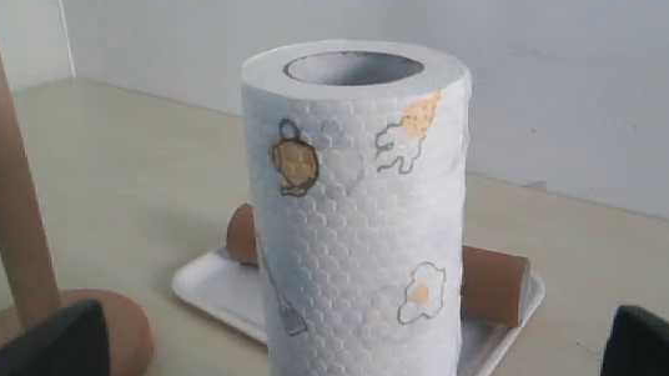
Which is closest to the gripper fingers — the roll @ (x=357, y=135) or the tray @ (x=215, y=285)?

roll

